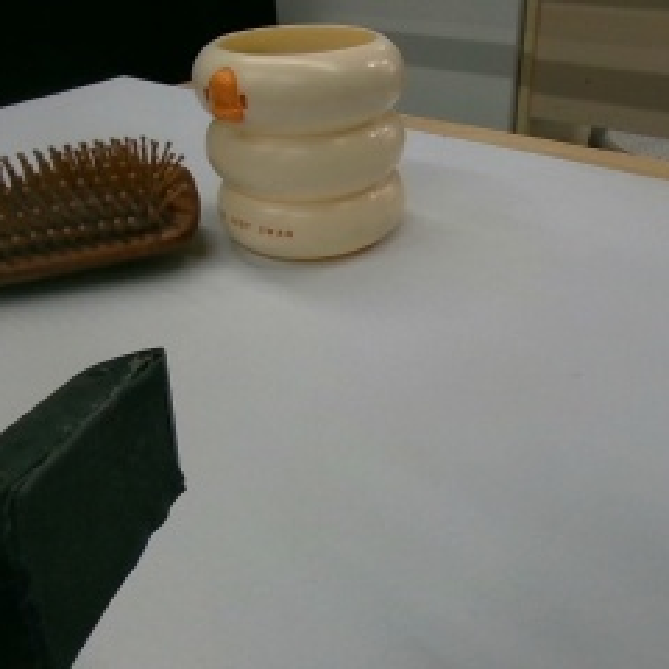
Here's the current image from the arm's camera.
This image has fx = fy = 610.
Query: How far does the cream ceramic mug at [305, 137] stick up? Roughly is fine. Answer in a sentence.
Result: I'd say 10 cm.
